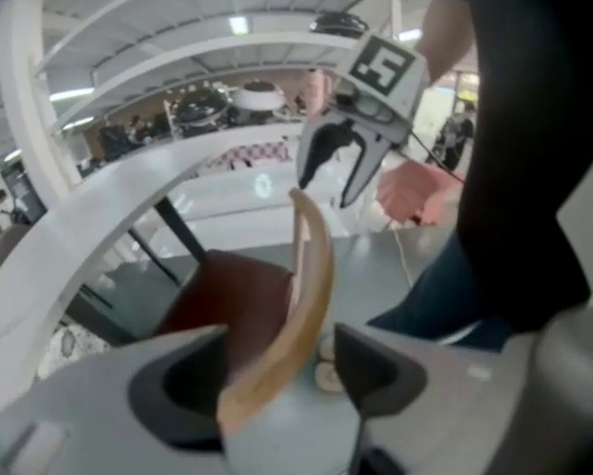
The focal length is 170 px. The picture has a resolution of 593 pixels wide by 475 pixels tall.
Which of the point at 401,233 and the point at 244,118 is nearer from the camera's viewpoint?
the point at 244,118

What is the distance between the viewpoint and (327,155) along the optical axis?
24.1 cm

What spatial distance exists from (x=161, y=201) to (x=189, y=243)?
0.533 feet

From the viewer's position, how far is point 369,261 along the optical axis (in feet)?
3.633

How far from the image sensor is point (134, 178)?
0.867 feet

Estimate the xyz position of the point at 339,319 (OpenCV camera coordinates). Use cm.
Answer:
(24.5, 45.1, 85.4)

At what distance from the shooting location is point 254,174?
1311 mm

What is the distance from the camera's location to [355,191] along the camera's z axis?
7.61 inches

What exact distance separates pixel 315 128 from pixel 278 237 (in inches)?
54.62

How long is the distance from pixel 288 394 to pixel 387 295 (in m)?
0.780

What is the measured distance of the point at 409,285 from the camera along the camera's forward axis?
38.78 inches

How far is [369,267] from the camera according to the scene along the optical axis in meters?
1.076

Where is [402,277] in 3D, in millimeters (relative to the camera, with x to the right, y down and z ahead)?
(716, 263, 1023)

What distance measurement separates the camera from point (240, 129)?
701 mm

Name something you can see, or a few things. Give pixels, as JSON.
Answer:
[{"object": "backrest", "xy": [306, 283]}]

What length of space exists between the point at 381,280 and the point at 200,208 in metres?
1.289

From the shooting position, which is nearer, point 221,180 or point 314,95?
point 314,95

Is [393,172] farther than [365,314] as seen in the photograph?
Yes
